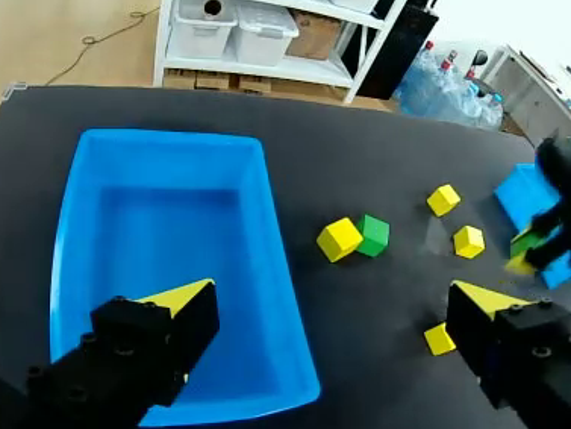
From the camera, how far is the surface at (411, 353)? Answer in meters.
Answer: About 0.29 meters.
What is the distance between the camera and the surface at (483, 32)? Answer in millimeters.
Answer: About 1927 millimeters.
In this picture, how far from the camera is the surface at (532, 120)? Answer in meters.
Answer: About 2.22 meters.
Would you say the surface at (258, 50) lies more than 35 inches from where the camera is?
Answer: Yes.
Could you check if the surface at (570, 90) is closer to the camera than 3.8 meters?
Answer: Yes.
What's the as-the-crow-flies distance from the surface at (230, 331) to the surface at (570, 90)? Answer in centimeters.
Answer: About 317 centimeters.
